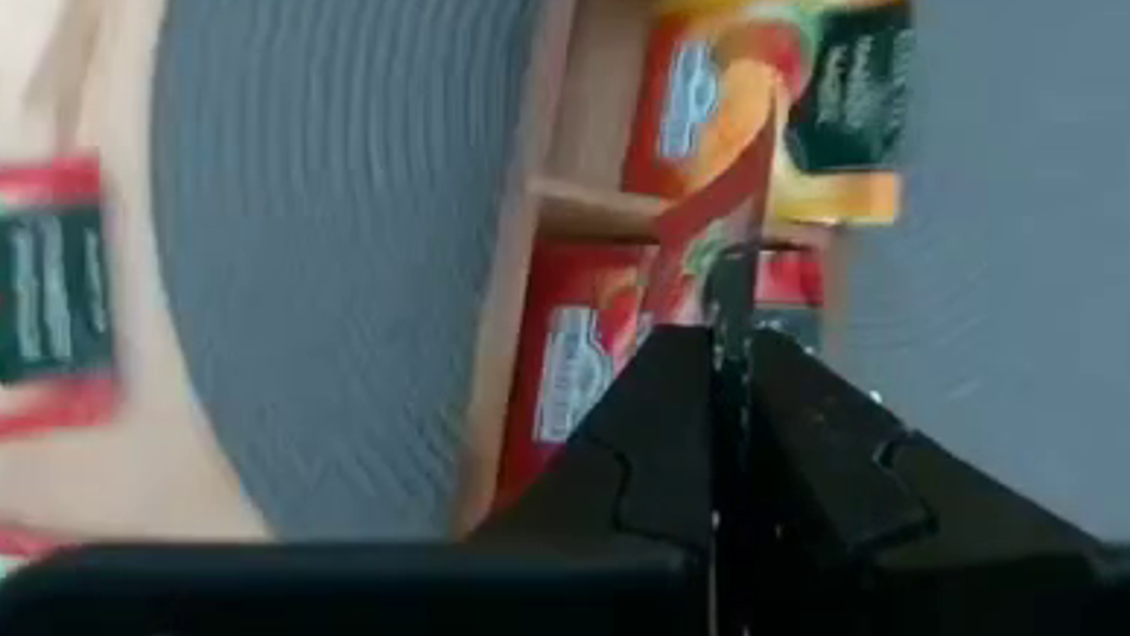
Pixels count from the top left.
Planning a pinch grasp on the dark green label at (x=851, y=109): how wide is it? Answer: 0.9 inches.
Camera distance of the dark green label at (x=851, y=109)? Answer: 8.6 inches.
